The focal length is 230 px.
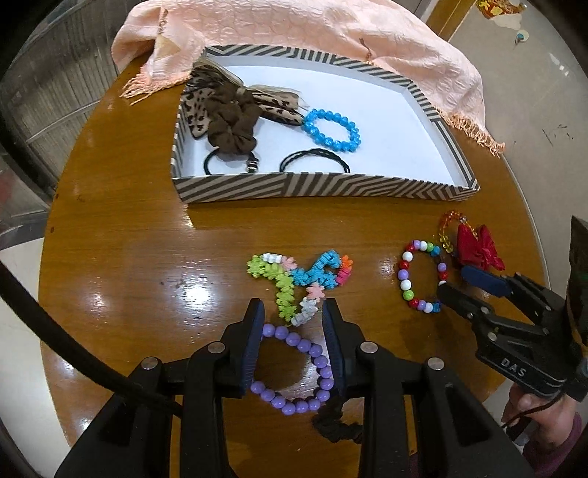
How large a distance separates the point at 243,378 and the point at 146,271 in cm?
12.1

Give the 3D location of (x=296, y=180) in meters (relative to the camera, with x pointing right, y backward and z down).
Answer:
(0.001, -0.153, -0.046)

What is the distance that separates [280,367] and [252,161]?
0.528ft

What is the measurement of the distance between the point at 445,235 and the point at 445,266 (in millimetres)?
42

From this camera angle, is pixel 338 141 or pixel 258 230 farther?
pixel 338 141

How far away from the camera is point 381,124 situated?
244 mm

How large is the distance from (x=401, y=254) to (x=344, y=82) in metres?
0.26

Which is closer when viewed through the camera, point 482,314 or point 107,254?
point 482,314

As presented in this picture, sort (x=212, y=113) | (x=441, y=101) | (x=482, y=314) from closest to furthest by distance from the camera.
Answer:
(x=482, y=314)
(x=212, y=113)
(x=441, y=101)

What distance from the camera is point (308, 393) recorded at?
137 millimetres

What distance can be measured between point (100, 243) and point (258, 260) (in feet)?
0.46

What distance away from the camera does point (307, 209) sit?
18.3 centimetres

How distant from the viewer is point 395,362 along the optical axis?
0.07 metres

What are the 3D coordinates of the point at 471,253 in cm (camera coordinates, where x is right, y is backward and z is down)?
(19.0, -18.7, 0.7)

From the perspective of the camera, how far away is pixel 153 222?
153 millimetres

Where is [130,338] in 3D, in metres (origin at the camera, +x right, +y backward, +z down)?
(-0.121, -0.123, 0.068)

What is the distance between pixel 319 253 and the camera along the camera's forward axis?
173 mm

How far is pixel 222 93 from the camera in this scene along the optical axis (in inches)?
6.49

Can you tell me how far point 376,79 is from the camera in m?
0.27

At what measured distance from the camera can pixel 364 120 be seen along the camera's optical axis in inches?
9.35

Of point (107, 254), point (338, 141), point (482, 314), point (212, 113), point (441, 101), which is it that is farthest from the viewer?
point (441, 101)

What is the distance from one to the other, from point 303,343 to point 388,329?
2.92 inches
